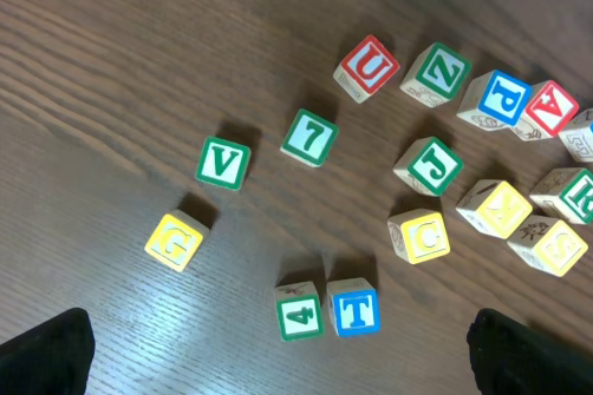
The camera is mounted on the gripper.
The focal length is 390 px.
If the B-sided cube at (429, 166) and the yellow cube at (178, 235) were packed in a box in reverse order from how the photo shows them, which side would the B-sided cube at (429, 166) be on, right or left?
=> Left
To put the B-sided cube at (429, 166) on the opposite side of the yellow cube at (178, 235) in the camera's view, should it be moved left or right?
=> Left
